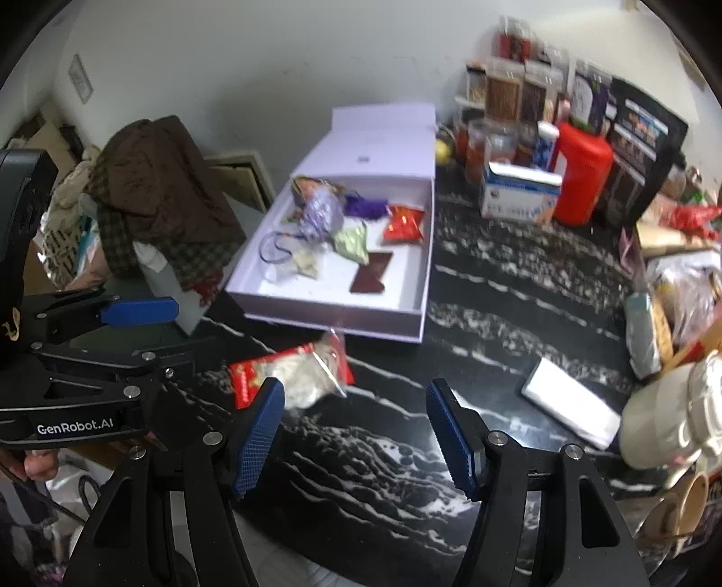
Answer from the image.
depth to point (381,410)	26.0 centimetres
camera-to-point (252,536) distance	20.4 centimetres
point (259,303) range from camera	30.4 centimetres
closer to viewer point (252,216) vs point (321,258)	Point (321,258)
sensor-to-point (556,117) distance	25.3 centimetres
